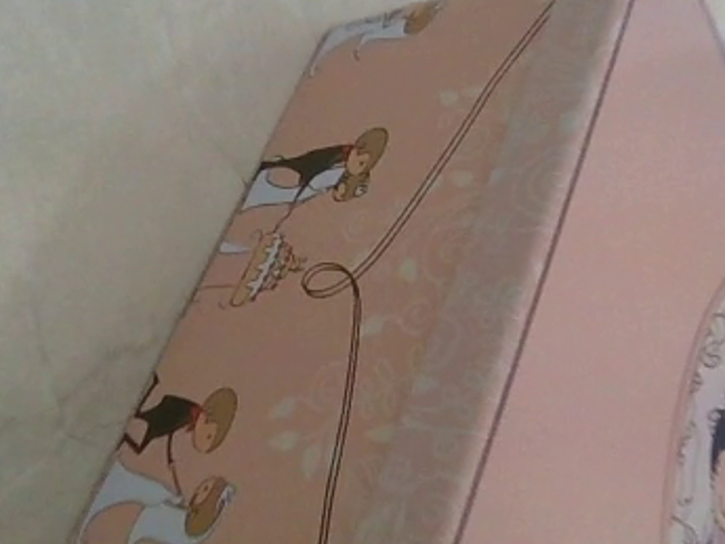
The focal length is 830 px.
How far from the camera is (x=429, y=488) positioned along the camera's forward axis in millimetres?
112

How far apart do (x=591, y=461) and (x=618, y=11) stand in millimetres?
78

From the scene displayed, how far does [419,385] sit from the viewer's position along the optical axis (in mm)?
124

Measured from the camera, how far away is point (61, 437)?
0.515 ft

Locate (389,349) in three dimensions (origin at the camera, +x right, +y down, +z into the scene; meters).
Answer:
(0.004, 0.013, 0.133)

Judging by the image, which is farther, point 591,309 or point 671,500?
point 671,500

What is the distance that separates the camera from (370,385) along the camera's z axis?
0.131m

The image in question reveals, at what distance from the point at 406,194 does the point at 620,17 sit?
0.048m

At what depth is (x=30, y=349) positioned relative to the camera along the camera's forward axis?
6.01 inches

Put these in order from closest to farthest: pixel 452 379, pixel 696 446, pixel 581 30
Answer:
pixel 452 379, pixel 581 30, pixel 696 446

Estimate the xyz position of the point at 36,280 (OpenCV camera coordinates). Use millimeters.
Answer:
(-61, 2, 154)

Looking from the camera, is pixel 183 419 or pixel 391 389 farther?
pixel 183 419

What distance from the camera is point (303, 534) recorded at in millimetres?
122

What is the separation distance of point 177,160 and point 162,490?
71 millimetres

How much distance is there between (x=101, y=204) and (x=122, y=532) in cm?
6.4

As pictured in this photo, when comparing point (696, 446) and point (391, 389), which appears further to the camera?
point (696, 446)

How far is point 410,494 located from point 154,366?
0.257 ft

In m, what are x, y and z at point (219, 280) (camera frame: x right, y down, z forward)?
(-0.030, 0.002, 0.175)

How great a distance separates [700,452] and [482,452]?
0.264 ft

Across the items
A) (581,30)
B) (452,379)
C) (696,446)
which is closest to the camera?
(452,379)

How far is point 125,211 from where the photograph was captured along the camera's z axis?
16.8 cm

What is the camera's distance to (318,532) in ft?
0.394

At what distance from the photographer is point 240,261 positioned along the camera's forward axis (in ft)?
0.574
